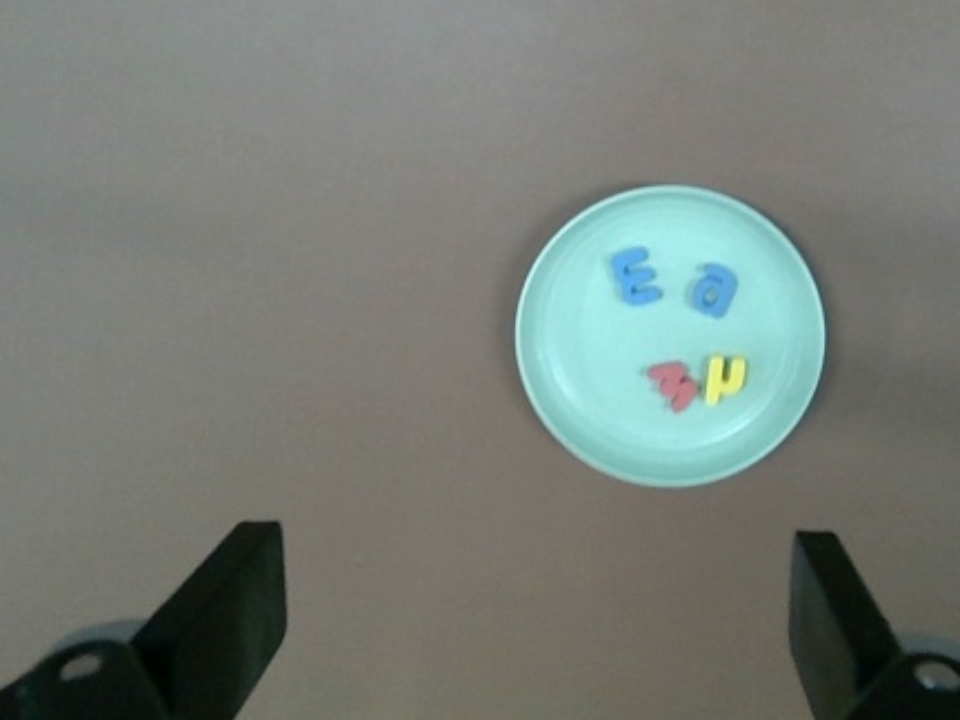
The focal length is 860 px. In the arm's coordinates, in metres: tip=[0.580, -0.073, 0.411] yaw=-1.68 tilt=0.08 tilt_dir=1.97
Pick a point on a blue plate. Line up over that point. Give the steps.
Blue plate: pixel (663, 281)
Where the gripper would land: (623, 261)
Offset right in the image ≈ 0.026 m
Offset up in the image ≈ -0.014 m
Image right, in the arm's axes = (cos(yaw), sin(yaw)) = (cos(-1.68), sin(-1.68)) = (-0.109, -0.994)
Image up, in the arm's axes = (-sin(yaw), cos(yaw)) = (0.994, -0.109)
Move = offset right × image right + offset up × image up = 0.026 × (-0.109, -0.994) + (-0.014) × (0.994, -0.109) = (-0.017, -0.024) m
Target = tip + move = (0.580, -0.073) + (-0.017, -0.024) = (0.563, -0.097) m
Distance to move = √((-0.017)² + (-0.024)²) = 0.029 m
Lined up before moving (within 0.02 m)? 0.029 ≥ 0.02, so no
